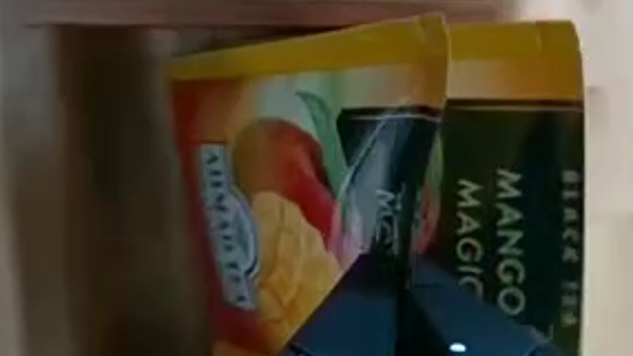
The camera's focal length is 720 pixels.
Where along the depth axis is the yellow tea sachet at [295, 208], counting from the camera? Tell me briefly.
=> The yellow tea sachet at [295, 208] sits about 12.2 cm away.
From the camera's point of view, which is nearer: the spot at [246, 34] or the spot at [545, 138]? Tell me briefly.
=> Going with the spot at [545, 138].
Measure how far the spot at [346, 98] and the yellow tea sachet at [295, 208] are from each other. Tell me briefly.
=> Looks like 2.1 cm.
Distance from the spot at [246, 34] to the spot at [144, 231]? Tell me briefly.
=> I'd say 4.8 cm.
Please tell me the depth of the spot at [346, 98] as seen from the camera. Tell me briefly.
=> Its depth is about 11.4 cm.
